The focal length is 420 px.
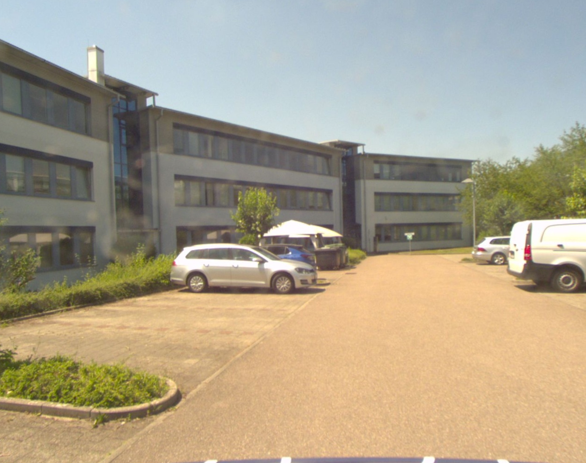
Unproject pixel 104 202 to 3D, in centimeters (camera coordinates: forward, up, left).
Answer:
(2170, 146, 975)

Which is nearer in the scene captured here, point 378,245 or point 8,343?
point 8,343

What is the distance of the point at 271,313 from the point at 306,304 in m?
1.58

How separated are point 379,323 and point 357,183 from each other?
35550 millimetres

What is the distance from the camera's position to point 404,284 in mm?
14716

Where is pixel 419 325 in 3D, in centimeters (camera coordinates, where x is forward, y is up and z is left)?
(789, -177, -236)

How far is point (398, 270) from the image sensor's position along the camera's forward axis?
21.0 metres

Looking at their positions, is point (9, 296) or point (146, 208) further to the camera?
point (146, 208)

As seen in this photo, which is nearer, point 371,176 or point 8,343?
point 8,343

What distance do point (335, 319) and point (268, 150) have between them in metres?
25.7

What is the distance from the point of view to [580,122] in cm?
2938

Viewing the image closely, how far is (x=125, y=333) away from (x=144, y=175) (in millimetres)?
19387

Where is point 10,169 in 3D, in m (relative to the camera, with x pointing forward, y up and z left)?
(16.94, 2.48, 11.39)

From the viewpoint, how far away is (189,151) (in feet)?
89.5

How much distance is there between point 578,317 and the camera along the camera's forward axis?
827 cm

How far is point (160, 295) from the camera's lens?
1292 centimetres

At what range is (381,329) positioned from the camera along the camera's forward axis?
304 inches

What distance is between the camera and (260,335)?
7549 mm

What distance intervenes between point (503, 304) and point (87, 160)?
19220 mm

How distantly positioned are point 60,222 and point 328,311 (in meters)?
14.8

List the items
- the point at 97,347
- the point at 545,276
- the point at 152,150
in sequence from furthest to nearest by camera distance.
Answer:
the point at 152,150, the point at 545,276, the point at 97,347

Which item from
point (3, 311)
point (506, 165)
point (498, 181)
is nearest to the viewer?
point (3, 311)

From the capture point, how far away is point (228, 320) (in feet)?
29.2
